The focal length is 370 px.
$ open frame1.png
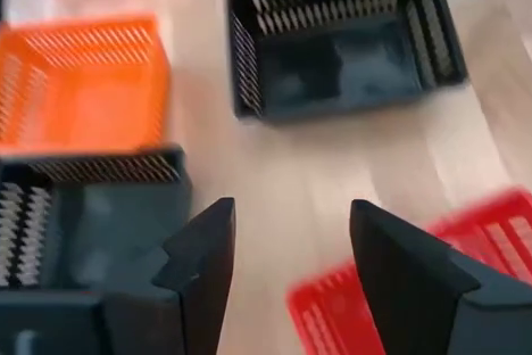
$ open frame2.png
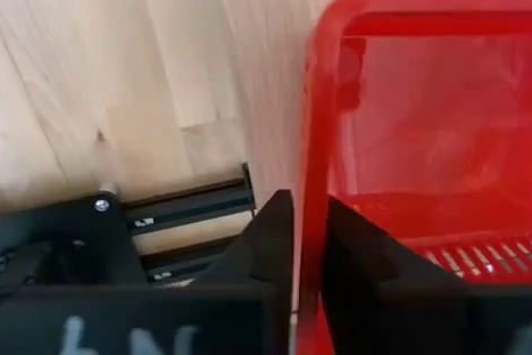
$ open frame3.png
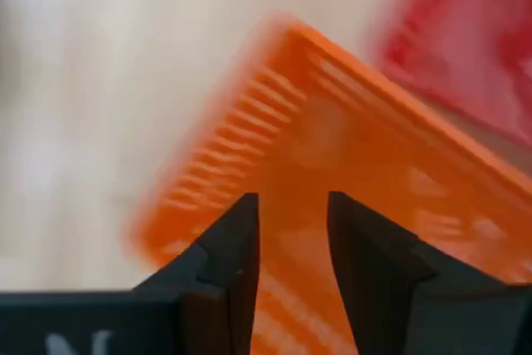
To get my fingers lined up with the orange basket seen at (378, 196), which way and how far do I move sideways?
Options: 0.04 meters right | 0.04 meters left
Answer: 0.04 meters right
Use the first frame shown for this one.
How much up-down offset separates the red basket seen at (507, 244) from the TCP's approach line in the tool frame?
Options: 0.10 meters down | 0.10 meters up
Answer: 0.10 meters down
